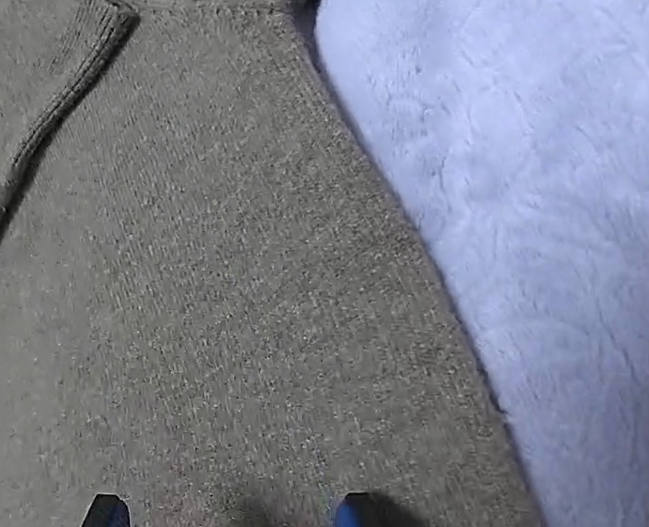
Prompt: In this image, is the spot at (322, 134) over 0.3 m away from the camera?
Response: no

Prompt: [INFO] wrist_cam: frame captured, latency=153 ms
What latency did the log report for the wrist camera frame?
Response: 153 ms

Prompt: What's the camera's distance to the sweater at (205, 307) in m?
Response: 0.158 m

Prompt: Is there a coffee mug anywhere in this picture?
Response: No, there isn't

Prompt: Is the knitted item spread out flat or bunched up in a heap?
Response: Spread out flat

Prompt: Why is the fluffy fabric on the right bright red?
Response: The fluffy fabric on the right isn't red; it is a pale, bluish white.

